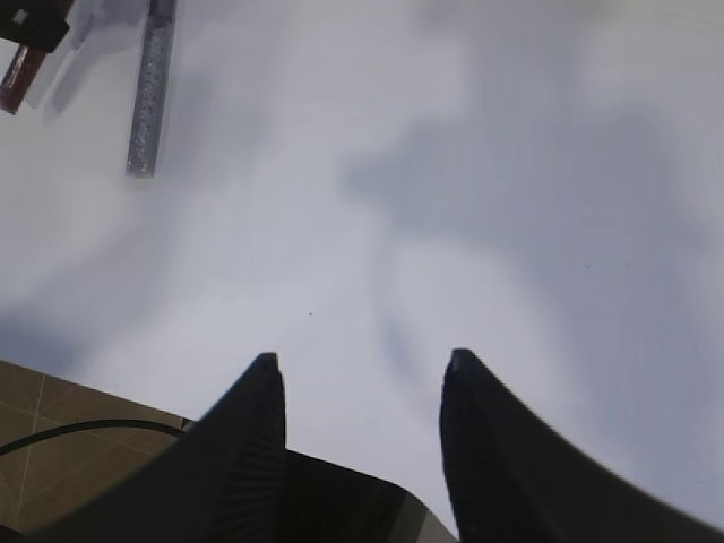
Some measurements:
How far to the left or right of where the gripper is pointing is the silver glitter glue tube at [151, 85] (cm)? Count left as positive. +12.6
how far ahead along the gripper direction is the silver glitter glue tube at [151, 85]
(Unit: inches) 10.5
